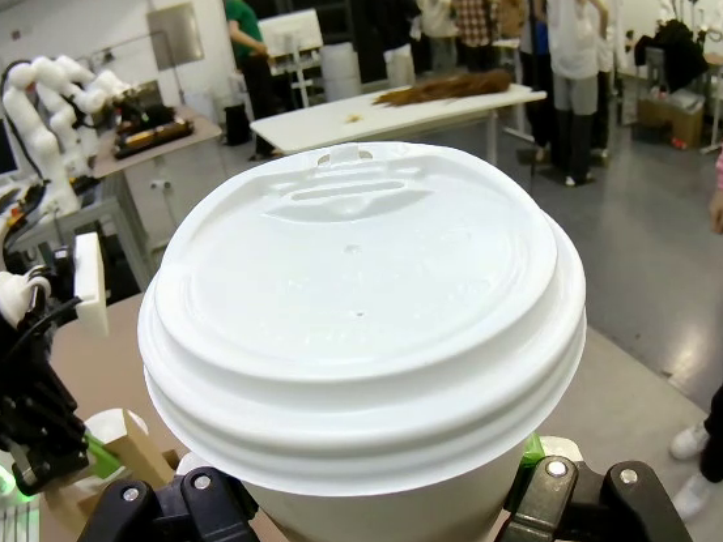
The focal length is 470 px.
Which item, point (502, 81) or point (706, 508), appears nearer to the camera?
point (706, 508)

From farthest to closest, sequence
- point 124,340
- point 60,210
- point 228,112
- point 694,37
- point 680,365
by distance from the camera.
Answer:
point 228,112 > point 694,37 > point 60,210 > point 680,365 > point 124,340

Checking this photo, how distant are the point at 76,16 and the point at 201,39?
1733 millimetres

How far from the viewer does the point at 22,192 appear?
2.204m

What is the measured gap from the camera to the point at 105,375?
2.296ft

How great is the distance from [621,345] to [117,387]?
182.3 centimetres

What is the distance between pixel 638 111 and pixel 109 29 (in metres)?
6.103

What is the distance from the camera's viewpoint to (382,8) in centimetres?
398.5

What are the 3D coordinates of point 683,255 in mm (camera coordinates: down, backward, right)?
(-95, -2186, 1755)

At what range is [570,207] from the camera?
9.188 ft

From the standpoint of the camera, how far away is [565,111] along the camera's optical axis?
113.35 inches

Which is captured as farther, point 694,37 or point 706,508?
point 694,37

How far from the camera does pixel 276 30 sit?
4470mm

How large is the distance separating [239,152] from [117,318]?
4.063 m

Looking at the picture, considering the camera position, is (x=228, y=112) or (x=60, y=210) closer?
(x=60, y=210)

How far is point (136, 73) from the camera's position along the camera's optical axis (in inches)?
207.11

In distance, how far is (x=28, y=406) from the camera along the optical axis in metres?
0.231

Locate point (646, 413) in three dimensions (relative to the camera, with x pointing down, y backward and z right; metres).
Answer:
(0.504, -1.444, 1.026)

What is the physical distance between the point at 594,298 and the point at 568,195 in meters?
1.137

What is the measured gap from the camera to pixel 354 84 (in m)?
4.677

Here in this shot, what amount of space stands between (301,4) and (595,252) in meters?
5.110

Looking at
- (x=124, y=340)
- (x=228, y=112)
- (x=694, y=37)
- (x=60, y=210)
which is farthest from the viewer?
(x=228, y=112)

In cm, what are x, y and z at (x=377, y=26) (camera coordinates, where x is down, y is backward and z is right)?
(-232.2, -412.2, 15.7)
